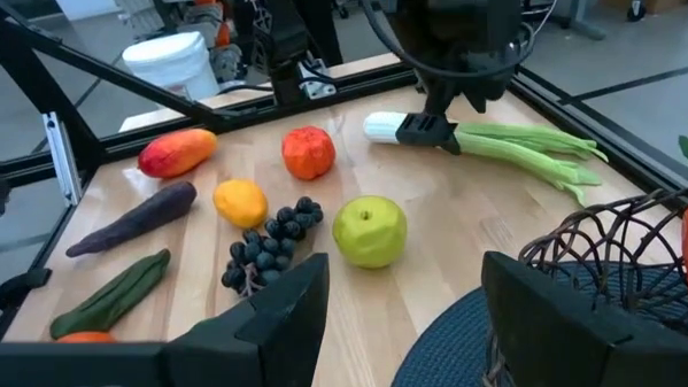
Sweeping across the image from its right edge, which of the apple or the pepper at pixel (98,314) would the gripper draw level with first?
The apple.
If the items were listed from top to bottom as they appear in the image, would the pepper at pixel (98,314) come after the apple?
Yes.
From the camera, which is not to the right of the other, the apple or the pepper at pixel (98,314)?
The pepper.
